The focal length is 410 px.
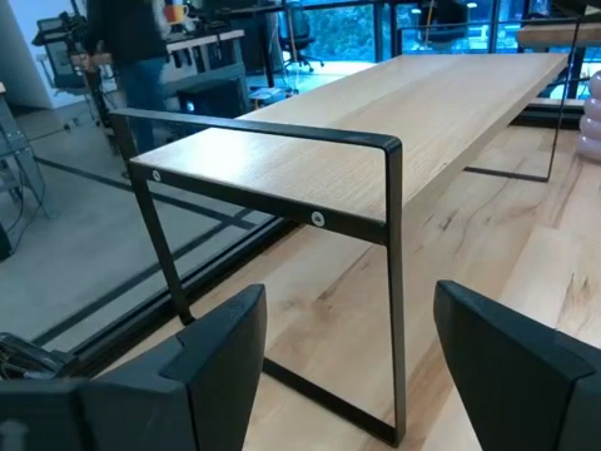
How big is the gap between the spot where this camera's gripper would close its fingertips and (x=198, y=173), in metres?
0.15

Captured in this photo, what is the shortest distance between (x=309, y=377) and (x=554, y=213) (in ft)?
1.06

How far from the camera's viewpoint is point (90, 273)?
2.15 m

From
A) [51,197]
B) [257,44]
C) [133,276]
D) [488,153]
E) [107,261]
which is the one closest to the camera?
[488,153]

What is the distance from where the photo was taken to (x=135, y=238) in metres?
2.42

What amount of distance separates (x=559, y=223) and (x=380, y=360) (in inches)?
10.24

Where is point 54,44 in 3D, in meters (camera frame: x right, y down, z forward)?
(-2.301, -1.693, 3.830)

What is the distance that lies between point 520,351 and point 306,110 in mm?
293

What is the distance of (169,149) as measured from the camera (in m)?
0.28

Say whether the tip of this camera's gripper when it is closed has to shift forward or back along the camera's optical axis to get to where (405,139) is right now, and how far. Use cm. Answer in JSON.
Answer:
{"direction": "forward", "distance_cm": 13.7}

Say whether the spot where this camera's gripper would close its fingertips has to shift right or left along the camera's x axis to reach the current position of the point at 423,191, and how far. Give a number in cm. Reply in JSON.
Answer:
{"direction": "right", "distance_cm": 4.5}

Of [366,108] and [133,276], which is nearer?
[366,108]

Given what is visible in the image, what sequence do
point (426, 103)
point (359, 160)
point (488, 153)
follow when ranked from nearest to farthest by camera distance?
point (359, 160), point (426, 103), point (488, 153)

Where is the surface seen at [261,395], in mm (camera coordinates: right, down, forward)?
(-27, 116, 276)

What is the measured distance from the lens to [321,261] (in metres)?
0.41

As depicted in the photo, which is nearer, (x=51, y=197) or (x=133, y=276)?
(x=133, y=276)

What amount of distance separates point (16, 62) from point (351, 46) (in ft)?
11.62

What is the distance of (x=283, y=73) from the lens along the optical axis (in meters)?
4.40

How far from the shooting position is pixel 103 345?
31.6cm

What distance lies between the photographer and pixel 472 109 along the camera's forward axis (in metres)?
0.28

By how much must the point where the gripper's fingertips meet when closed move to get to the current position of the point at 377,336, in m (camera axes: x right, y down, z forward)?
(0.046, 0.065, 0.199)

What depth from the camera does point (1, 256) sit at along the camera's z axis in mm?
2430

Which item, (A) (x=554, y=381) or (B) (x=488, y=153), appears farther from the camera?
(B) (x=488, y=153)

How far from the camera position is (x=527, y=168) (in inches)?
20.80

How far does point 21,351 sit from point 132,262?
6.624 feet

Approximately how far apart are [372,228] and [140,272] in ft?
6.92

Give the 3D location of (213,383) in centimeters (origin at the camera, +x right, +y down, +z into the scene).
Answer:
(-1.4, 2.6, 6.7)
